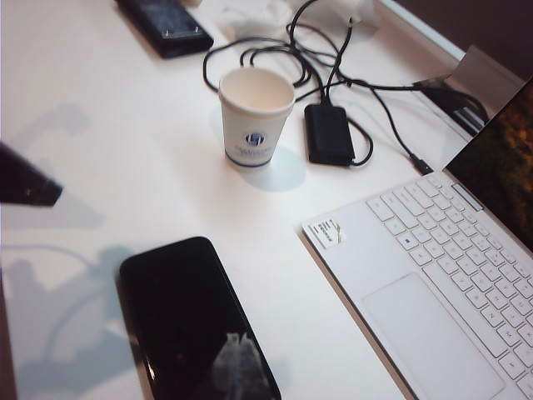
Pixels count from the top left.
(1) Tell me how much farther the gripper must advance to line up with the phone @ 192,320. Reply in plain English.
Solution: The approach depth from the fingertips to the phone @ 192,320 is about 14.0 cm.
(2) Operator check: the phone @ 192,320 left or right of TCP? Reply in plain English.
Solution: From the hand's current position, the phone @ 192,320 is to the left.
